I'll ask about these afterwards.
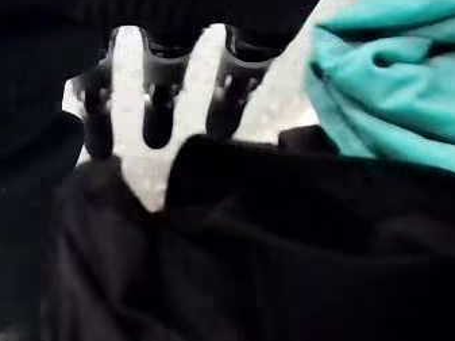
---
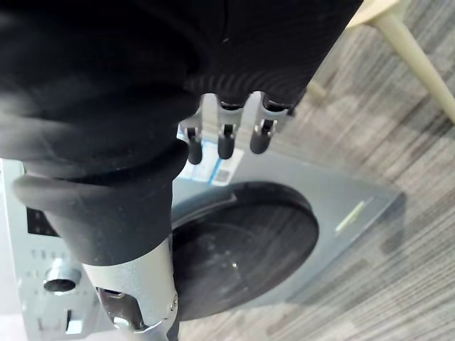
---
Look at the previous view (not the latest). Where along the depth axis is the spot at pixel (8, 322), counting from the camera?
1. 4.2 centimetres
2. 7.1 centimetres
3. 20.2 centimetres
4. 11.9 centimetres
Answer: 2
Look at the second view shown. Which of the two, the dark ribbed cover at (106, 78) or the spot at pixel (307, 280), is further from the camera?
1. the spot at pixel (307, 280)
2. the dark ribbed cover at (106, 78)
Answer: 1
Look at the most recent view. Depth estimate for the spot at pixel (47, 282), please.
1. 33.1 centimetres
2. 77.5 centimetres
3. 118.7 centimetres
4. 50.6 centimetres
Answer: 1
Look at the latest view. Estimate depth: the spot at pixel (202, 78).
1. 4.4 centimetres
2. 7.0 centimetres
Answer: 2
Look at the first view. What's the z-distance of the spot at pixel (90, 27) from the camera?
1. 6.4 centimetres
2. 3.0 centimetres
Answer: 1
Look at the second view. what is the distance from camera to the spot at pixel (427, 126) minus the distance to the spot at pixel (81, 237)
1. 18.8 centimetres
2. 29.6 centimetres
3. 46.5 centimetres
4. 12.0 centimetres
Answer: 3
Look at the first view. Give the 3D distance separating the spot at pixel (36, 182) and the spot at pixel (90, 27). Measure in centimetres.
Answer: 2.7 centimetres
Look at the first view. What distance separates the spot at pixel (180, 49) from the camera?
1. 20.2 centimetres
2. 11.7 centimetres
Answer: 2
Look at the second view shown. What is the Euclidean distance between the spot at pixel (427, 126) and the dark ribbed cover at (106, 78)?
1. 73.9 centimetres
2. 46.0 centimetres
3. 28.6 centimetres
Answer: 1
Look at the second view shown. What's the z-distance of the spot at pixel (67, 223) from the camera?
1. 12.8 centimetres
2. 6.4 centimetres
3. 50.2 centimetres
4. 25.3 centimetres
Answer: 2
